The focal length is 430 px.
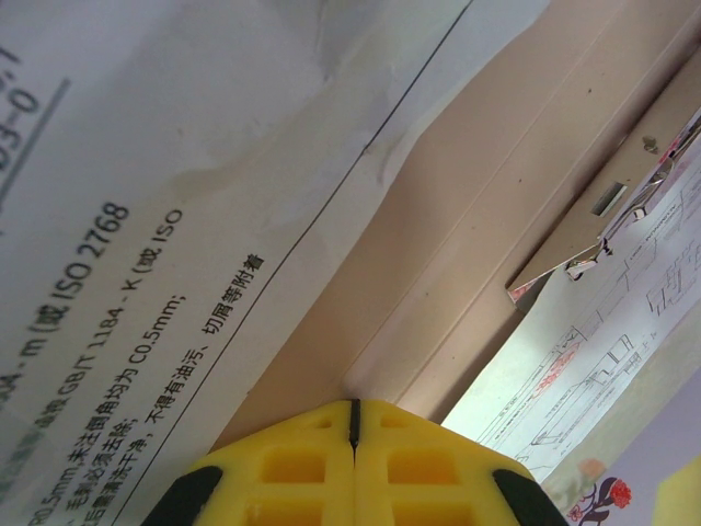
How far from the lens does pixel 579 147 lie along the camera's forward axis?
0.311ft

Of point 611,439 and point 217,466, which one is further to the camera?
point 611,439

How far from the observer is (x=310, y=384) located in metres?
0.082

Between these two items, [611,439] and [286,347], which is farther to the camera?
[611,439]

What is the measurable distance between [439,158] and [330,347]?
0.127 feet

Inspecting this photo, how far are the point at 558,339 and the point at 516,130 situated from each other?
9.1 centimetres

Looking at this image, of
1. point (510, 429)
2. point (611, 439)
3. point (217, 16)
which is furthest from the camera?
point (611, 439)

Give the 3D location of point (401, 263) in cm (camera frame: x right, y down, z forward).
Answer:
(0.9, 0.0, 7.9)

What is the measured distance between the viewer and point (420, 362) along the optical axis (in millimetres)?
103

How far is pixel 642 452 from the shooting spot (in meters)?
0.538

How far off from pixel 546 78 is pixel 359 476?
0.073 meters

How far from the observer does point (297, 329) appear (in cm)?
7.2

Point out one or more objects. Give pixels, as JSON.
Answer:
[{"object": "sheet", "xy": [131, 164]}]

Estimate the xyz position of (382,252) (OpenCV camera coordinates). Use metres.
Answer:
(0.006, -0.002, 0.075)

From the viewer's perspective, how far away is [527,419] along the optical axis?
166 millimetres

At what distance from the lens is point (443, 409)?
0.125 meters

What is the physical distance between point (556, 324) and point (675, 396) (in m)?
0.542

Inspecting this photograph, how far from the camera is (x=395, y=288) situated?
8.2cm
